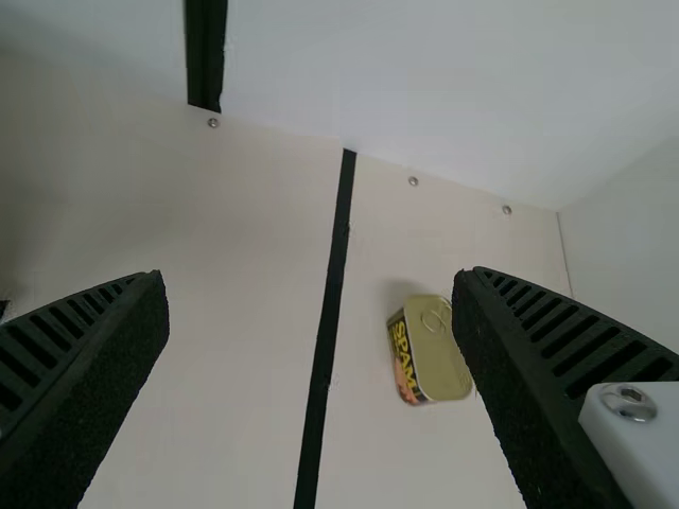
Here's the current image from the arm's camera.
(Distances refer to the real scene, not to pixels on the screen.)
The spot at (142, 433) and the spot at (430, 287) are 31.5 centimeters apart.
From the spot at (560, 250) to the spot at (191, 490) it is 51.9 centimeters.
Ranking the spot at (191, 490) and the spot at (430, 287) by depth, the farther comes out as the spot at (430, 287).
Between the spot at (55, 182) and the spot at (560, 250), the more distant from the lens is the spot at (560, 250).
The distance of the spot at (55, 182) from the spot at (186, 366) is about 22.3 centimeters.
